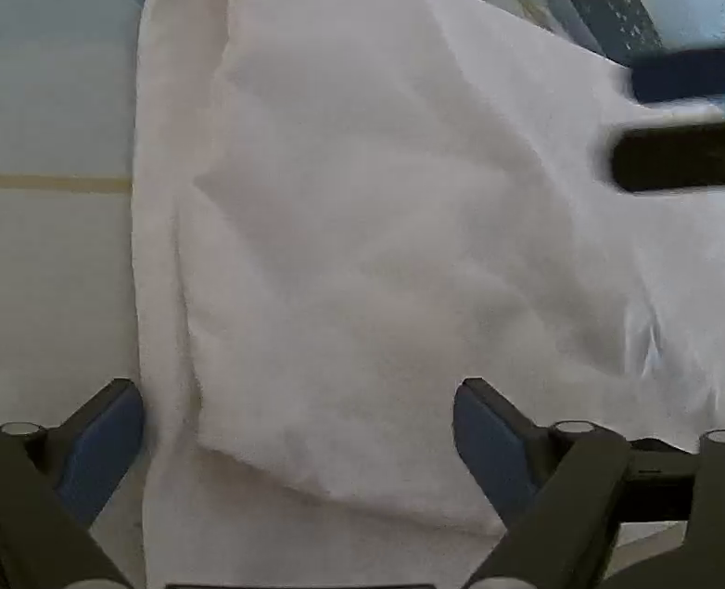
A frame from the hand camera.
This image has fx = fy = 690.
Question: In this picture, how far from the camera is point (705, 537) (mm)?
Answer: About 70 mm.

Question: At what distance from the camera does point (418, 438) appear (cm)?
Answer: It's about 17.2 cm away.

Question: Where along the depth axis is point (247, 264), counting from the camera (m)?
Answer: 0.166 m, roughly.

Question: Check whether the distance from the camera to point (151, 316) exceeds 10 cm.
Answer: Yes.

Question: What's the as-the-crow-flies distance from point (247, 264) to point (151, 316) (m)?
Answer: My estimate is 0.026 m.

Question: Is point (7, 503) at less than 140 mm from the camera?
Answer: Yes.

